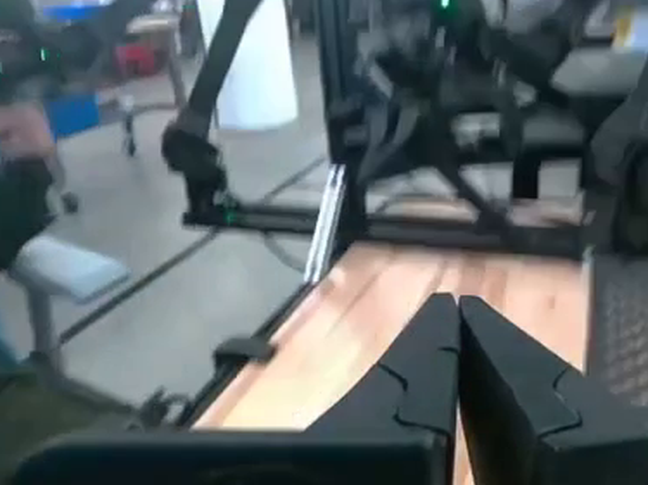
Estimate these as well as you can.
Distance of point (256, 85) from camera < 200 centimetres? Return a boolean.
false
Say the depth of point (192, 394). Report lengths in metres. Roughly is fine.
0.53
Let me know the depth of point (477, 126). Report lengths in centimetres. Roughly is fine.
46
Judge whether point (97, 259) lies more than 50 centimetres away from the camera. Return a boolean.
true
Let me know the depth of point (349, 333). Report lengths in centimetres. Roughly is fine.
59
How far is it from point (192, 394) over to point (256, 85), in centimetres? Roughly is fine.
374
